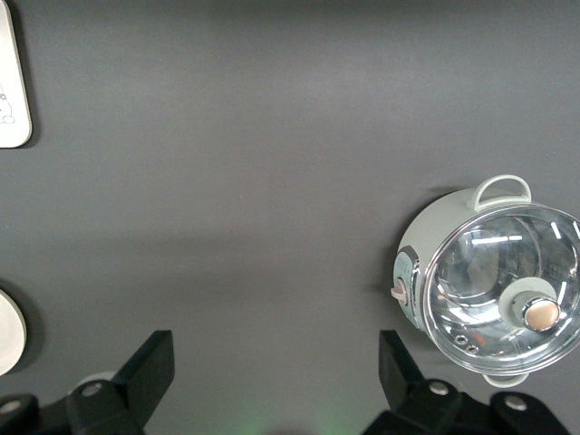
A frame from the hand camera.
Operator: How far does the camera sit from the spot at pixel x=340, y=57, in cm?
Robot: around 51.1 centimeters
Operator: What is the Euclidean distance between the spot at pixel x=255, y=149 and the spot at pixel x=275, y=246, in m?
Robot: around 0.160 meters
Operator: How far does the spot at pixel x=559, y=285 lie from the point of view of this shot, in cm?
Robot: around 46.4 centimeters
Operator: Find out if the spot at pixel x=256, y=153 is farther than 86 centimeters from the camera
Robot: no
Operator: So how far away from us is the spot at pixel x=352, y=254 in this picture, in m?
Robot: around 0.581 meters
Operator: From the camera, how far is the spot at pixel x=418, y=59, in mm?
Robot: around 511 millimeters
